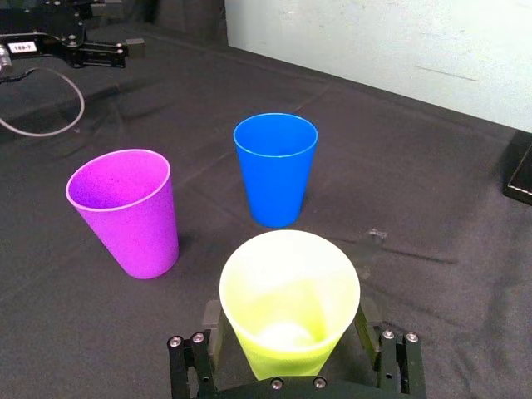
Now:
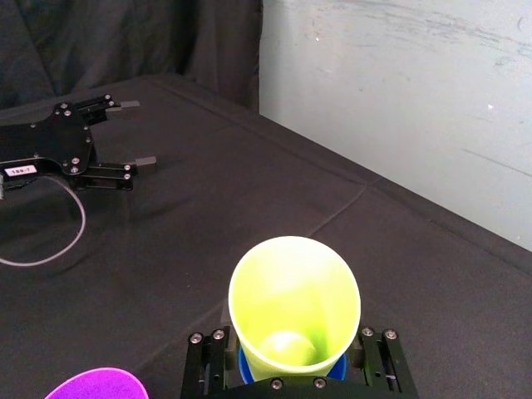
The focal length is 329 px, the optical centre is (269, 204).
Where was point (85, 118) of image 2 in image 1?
[74, 8]
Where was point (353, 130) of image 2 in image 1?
[318, 67]
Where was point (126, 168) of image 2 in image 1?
[119, 45]
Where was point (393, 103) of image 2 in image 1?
[351, 33]
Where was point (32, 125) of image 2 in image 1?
[27, 10]
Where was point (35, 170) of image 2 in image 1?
[35, 49]
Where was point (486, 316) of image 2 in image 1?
[432, 152]
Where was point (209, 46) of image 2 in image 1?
out of view
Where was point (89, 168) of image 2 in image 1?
[84, 44]
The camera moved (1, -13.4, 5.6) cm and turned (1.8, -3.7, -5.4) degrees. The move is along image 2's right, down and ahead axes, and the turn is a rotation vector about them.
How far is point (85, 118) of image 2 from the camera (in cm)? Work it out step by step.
Same point in image 1: (74, 8)
Lens distortion: small
Without the rotation = (74, 8) rotated by (-1.8, 3.7, 5.4) degrees = (122, 12)
Shift in y = 12 - 118 = -106 px
Pixels from centre = 12 - 204 = -192 px
Depth = (focal length * move down - pixels from centre * move ahead) / shift = (329 * (-13.4) - (-192) * 5.6) / (-106) = (-4408.6 - (-1075.2)) / (-106) = -3333.4 / (-106) = 31.4 cm
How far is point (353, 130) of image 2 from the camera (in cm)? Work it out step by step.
Same point in image 1: (318, 67)
Lens distortion: small
Without the rotation = (318, 67) rotated by (-1.8, 3.7, 5.4) degrees = (351, 83)
Shift in y = 83 - 130 = -47 px
Pixels from centre = 83 - 204 = -121 px
Depth = (focal length * move down - pixels from centre * move ahead) / shift = (329 * (-13.4) - (-121) * 5.6) / (-47) = (-4408.6 - (-677.6)) / (-47) = -3731 / (-47) = 79.4 cm
